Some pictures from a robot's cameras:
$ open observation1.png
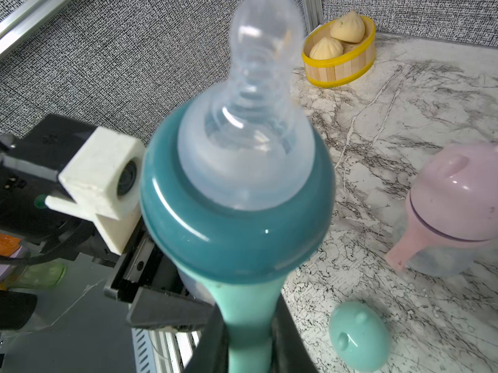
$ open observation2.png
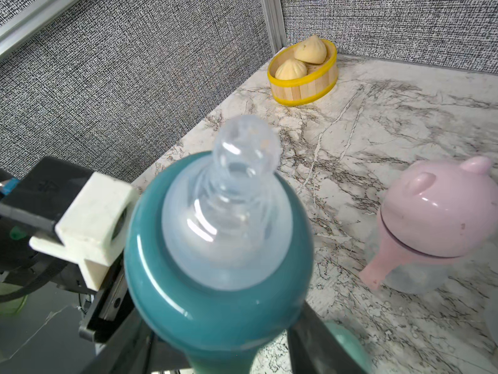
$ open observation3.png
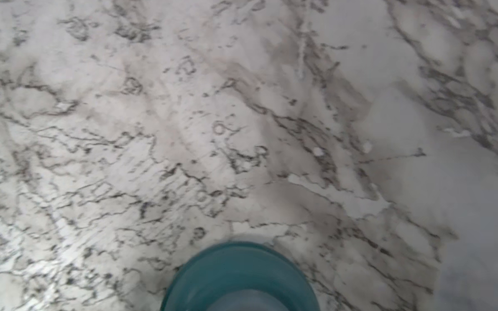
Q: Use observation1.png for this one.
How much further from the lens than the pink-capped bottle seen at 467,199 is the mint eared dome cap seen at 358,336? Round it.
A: 9 cm
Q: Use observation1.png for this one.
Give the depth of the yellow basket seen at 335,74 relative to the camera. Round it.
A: 48 cm
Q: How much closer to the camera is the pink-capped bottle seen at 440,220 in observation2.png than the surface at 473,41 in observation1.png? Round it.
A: 23 cm
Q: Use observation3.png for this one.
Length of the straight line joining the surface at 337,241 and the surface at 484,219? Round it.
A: 7 cm
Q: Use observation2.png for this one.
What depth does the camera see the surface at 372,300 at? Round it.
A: 30 cm
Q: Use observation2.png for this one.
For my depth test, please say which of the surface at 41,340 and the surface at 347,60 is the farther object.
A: the surface at 347,60
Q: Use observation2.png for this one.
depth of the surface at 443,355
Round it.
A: 26 cm
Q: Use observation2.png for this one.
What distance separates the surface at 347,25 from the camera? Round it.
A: 56 cm
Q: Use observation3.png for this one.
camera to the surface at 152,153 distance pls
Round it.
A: 12 cm
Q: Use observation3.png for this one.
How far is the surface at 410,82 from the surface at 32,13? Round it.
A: 19 cm
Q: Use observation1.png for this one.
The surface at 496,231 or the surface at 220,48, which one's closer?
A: the surface at 496,231
